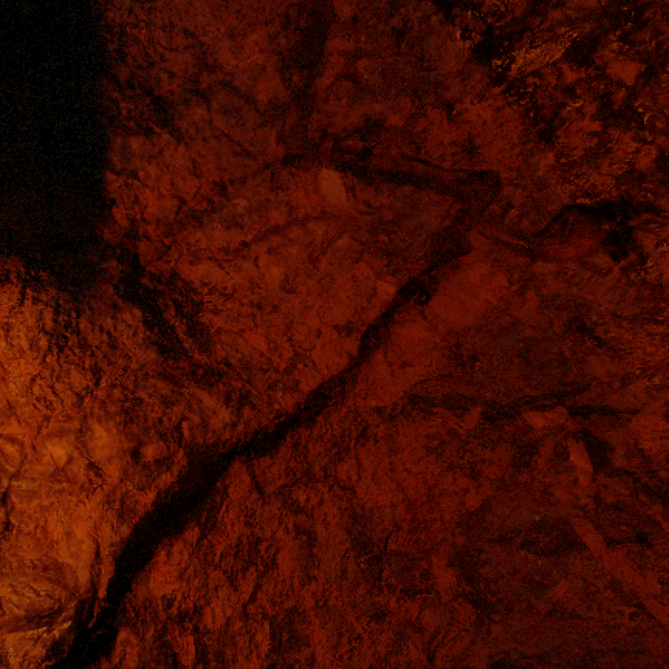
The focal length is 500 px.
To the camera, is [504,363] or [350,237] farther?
[350,237]

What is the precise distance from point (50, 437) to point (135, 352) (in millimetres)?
449

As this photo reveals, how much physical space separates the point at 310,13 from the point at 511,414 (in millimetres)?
1652

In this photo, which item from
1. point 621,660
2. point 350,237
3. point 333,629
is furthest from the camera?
point 350,237

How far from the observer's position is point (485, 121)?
1703 millimetres

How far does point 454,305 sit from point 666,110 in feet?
2.68

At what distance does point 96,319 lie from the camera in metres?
1.94

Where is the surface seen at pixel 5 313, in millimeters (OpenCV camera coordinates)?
(-1193, -67, 1839)

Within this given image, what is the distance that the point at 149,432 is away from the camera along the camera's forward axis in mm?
1788

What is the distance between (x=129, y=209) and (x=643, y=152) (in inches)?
73.2

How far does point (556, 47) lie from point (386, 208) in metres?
0.72

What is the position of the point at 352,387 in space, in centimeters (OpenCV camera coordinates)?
(6, 20, 175)

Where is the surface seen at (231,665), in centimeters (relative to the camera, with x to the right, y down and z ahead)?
(-34, 108, 152)

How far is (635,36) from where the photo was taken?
159 cm

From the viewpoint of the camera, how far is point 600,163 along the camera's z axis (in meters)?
1.54

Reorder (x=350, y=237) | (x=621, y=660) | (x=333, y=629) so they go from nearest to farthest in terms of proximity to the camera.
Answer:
(x=621, y=660), (x=333, y=629), (x=350, y=237)

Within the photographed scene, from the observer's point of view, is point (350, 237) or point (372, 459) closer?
point (372, 459)

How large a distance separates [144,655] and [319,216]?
170 cm

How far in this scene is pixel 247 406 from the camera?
1833mm

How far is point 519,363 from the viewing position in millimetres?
1540

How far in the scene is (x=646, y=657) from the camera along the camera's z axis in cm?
129

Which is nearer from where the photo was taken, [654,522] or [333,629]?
[654,522]

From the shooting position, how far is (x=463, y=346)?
5.27 ft
